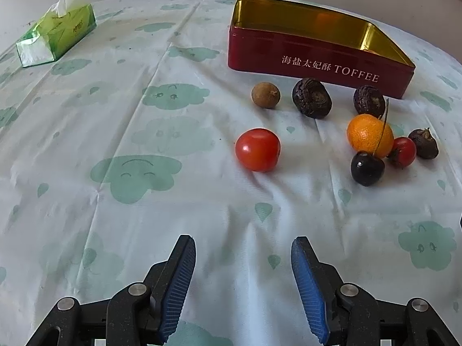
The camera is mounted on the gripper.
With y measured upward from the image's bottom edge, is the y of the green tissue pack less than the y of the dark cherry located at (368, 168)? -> no
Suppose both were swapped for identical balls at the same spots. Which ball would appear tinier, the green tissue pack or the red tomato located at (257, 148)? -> the green tissue pack
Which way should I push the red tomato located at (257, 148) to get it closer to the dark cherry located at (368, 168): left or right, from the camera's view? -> right
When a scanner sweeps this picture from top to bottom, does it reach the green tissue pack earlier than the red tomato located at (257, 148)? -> yes
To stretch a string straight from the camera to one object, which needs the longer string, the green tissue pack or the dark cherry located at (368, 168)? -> the green tissue pack
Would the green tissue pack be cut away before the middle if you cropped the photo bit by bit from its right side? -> no
